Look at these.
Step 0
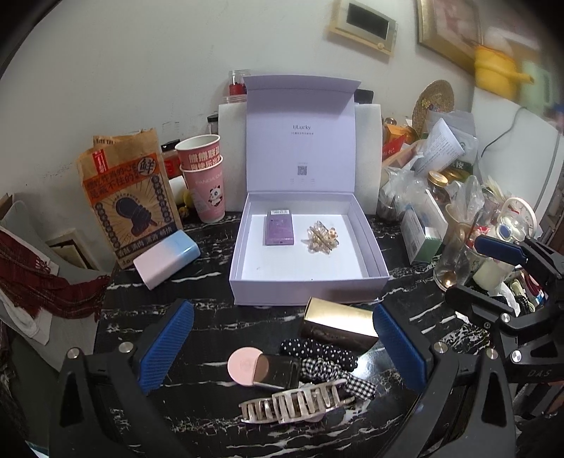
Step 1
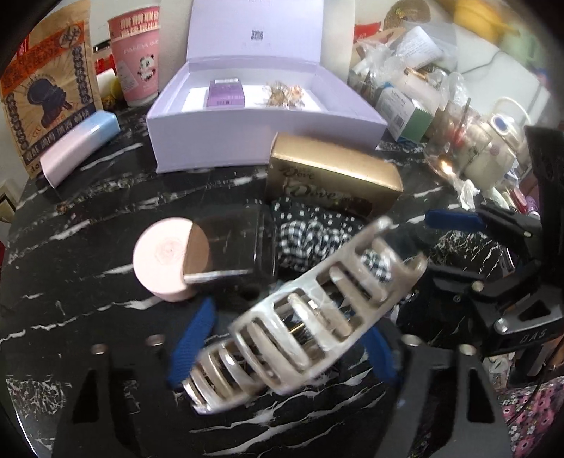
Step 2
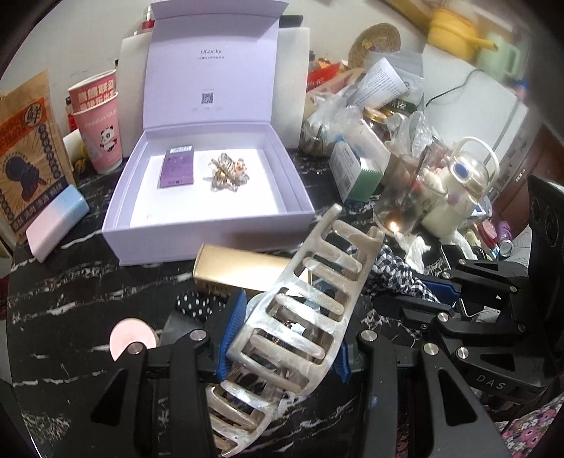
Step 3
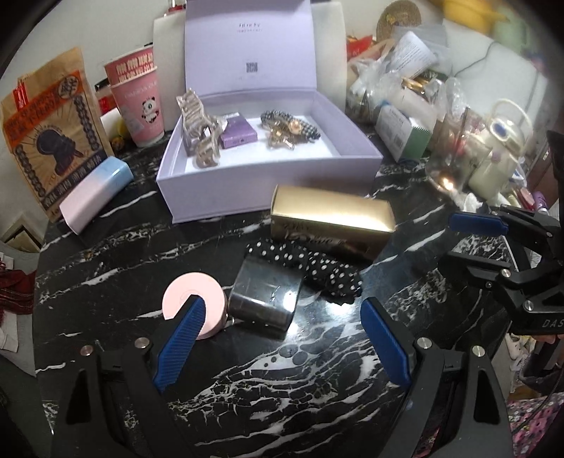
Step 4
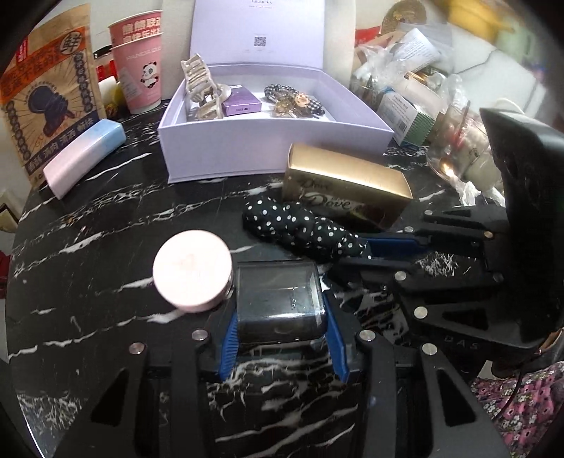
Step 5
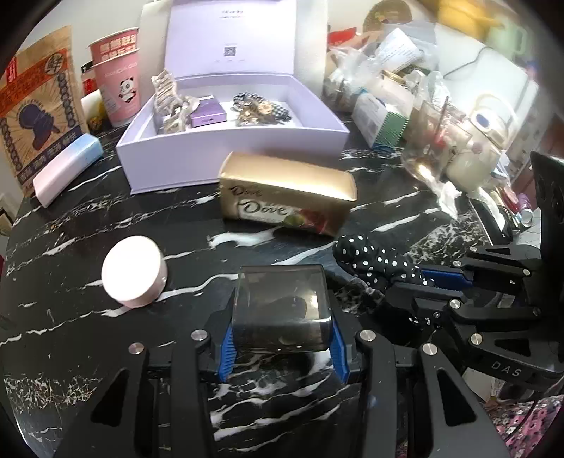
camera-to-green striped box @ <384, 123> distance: 26 cm
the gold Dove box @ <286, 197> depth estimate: 15 cm
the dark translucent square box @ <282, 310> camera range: 9 cm
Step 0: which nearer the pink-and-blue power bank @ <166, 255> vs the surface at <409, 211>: the pink-and-blue power bank @ <166, 255>
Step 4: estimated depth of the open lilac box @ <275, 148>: 18 cm
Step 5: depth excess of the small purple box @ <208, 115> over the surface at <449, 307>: 17 cm
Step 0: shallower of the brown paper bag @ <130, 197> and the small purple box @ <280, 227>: the brown paper bag
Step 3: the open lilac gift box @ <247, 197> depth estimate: 21 cm
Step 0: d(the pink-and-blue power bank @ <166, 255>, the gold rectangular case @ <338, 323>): 30 cm
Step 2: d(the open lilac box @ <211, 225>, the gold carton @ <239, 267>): 5 cm
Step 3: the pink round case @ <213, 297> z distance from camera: 15 cm
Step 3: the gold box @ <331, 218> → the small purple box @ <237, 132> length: 21 cm
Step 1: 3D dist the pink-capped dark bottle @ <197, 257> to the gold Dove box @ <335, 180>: 10 cm
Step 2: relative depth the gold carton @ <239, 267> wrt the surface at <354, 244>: 10 cm
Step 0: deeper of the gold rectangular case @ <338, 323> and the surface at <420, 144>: the surface at <420, 144>
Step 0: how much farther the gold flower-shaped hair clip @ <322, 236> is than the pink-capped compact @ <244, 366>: 16 cm
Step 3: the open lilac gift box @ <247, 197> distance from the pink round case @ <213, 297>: 10 cm
